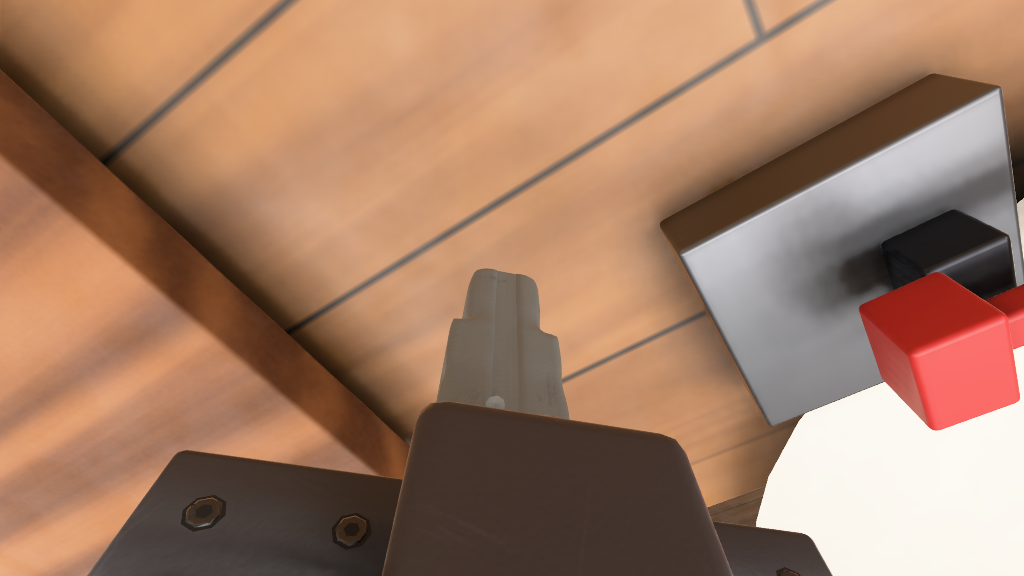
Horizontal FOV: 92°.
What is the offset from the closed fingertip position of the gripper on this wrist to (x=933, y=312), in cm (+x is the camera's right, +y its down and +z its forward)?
(12.1, 0.0, -2.2)

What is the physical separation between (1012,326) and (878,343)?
3.1 cm

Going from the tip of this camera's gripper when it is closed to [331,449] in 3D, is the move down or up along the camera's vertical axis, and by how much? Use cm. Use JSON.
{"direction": "down", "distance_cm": 6.0}

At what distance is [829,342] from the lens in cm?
18.8

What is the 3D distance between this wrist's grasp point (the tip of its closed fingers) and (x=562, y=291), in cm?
5.7

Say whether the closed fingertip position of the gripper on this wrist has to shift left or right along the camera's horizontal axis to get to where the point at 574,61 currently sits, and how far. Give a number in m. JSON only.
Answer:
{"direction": "right", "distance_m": 0.025}

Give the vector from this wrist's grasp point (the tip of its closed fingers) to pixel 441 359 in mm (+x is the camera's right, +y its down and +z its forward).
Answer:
(-28, 26, 69)

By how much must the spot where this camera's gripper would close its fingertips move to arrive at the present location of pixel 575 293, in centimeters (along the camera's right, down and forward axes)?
(3.1, -0.4, 5.1)

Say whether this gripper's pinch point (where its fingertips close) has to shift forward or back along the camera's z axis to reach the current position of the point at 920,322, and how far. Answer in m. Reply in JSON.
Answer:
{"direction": "back", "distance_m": 0.022}

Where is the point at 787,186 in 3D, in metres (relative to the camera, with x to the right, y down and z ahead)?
(0.090, -0.033, 0.162)

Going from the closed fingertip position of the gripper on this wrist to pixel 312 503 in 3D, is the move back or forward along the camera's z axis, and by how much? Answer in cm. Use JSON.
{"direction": "back", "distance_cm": 9.4}

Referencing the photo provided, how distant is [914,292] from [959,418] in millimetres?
38

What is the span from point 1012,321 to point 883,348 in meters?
0.030

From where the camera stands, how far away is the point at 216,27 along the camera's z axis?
157mm

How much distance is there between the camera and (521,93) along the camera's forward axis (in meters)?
0.168

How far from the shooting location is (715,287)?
0.574ft

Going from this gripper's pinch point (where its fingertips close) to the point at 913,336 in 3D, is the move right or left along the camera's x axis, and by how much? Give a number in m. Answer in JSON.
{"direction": "right", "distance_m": 0.114}

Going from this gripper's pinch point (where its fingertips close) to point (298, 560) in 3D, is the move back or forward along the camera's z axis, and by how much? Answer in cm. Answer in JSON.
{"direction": "back", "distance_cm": 10.0}

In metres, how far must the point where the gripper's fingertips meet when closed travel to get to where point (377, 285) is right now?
0.071

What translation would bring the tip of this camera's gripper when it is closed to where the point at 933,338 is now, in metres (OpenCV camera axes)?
(0.116, 0.007, -0.027)
